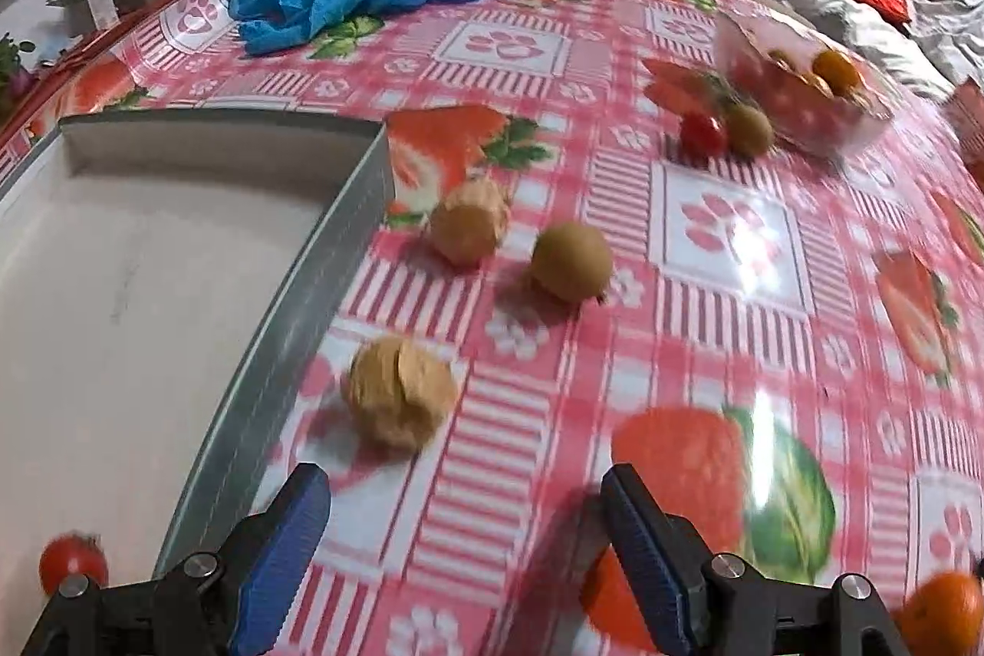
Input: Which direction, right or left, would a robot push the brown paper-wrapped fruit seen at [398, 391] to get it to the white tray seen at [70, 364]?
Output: Left.
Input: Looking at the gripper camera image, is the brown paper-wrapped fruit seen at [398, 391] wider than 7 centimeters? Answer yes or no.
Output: No.
